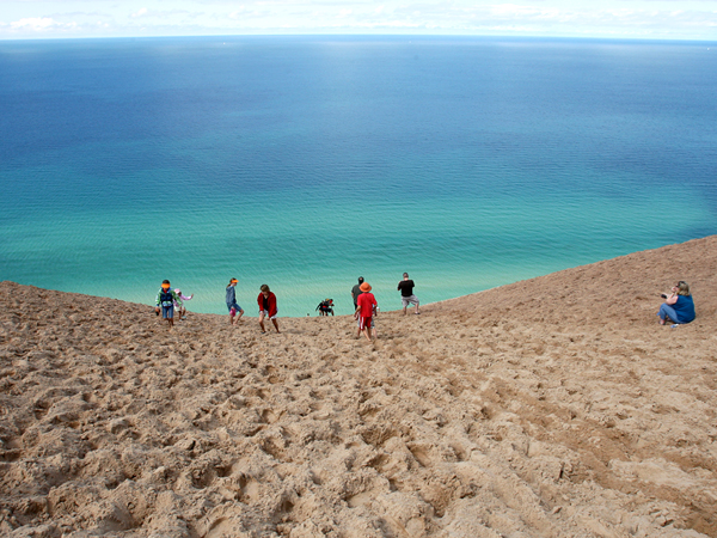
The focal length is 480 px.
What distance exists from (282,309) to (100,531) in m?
20.7

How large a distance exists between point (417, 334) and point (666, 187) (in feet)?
159

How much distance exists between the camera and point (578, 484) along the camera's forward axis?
578cm

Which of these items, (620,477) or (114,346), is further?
(114,346)

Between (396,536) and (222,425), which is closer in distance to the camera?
(396,536)

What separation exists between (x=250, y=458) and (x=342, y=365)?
388 cm

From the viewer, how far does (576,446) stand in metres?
6.55

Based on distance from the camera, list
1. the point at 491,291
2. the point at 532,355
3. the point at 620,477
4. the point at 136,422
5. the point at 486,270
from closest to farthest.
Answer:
the point at 620,477
the point at 136,422
the point at 532,355
the point at 491,291
the point at 486,270

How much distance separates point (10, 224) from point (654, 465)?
4569 cm

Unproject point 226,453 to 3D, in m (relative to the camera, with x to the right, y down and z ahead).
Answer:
(-1.77, 2.48, 6.41)

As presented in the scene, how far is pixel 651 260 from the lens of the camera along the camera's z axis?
62.2ft

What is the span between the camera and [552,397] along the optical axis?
25.9ft

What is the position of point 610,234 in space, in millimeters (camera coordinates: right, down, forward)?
(19911, -2696, 37812)

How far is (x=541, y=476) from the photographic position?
5.92m

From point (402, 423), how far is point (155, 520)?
3.54 m

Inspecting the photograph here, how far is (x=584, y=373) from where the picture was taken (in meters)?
8.81

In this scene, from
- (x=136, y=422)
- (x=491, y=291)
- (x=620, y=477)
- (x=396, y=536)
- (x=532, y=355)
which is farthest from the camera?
(x=491, y=291)

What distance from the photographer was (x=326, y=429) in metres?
7.07

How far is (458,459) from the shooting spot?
635 centimetres

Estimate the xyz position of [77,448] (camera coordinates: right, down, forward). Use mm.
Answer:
(-3682, 2353, 6250)

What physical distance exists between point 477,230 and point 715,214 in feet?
71.3

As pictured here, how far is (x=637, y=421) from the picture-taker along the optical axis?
6887mm
